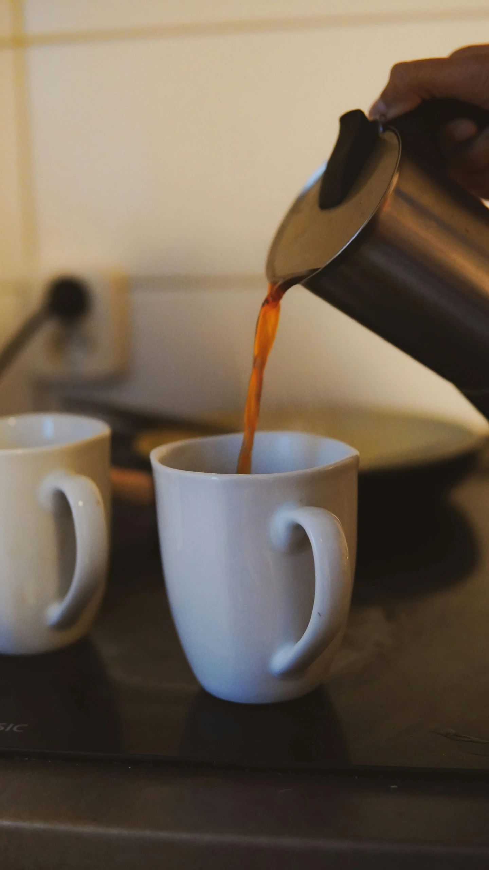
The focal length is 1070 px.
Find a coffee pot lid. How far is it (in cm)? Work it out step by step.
Pixel: (336, 199)
Edge pixels: (277, 283), (386, 129)
Size in pixels = √((386 - 277)² + (283 - 129)²) = 189 px
Physical size ≈ 8.6 cm
Distance from the camera = focal length · physical size / size in pixels = 1070 · 8.6 / 189 = 48.7 cm
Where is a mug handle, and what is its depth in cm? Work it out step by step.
Pixel: (325, 583)
Edge pixels: (307, 666), (318, 508)
Size in pixels = √((318 - 307)² + (666 - 508)²) = 158 px
Physical size ≈ 6.0 cm
Distance from the camera = focal length · physical size / size in pixels = 1070 · 6.0 / 158 = 40.6 cm
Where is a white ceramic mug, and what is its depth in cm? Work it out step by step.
Pixel: (258, 558)
Edge pixels: (258, 432), (264, 701)
Size in pixels = √((264 - 258)² + (701 - 432)²) = 269 px
Physical size ≈ 10.6 cm
Distance from the camera = focal length · physical size / size in pixels = 1070 · 10.6 / 269 = 42.2 cm
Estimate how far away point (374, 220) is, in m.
0.464
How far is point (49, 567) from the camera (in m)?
0.470
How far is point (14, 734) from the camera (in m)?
0.411
